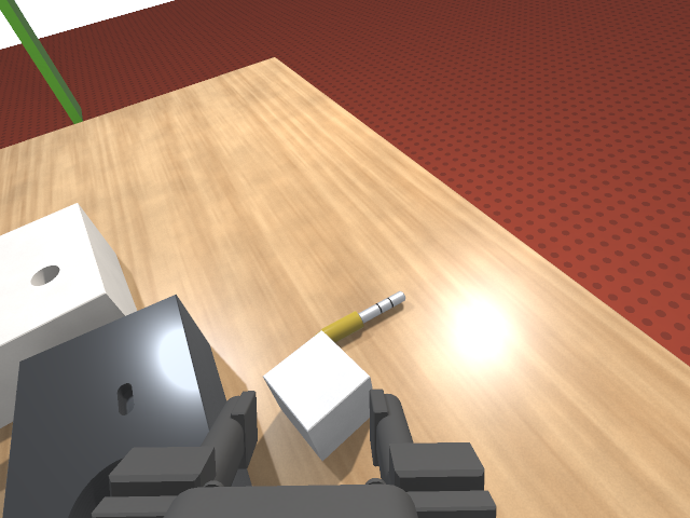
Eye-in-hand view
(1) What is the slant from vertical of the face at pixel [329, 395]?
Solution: around 90°
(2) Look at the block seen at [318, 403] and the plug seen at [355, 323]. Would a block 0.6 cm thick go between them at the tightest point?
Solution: yes
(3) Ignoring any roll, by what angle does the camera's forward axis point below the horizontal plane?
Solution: around 45°
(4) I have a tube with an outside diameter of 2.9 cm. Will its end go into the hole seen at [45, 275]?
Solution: no
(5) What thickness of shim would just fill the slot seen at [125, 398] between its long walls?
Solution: around 0.6 cm
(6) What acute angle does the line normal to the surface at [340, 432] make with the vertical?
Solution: around 90°
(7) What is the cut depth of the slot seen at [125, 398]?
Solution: around 0.5 cm
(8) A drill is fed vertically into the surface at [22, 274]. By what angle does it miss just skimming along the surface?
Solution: around 90°
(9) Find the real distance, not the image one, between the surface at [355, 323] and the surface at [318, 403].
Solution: around 6.3 cm
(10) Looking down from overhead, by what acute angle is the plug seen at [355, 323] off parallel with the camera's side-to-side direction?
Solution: around 29°
